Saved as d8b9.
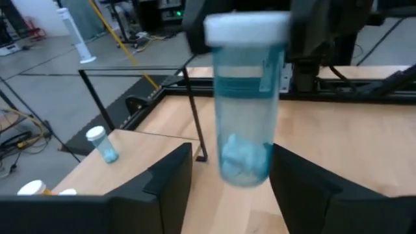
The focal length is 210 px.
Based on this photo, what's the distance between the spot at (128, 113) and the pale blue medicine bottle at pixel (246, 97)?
224 centimetres

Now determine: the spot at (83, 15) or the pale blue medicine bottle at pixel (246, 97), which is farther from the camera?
The spot at (83, 15)

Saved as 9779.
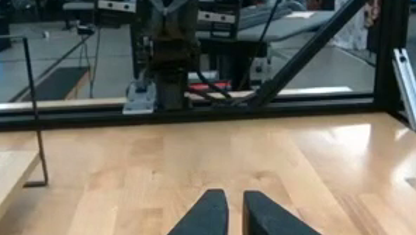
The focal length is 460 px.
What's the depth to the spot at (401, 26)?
73 centimetres

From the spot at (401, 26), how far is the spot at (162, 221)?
51 centimetres

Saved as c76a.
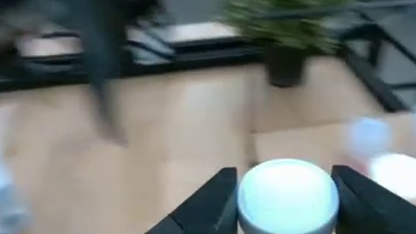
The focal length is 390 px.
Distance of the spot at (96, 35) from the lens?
18 centimetres

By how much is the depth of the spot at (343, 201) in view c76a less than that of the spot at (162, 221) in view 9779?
37 centimetres

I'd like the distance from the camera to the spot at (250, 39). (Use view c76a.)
50 centimetres

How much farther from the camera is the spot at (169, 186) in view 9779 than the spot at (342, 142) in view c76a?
14 centimetres

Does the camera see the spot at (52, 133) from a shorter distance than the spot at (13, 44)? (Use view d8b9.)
Yes

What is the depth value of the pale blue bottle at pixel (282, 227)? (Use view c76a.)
9 centimetres

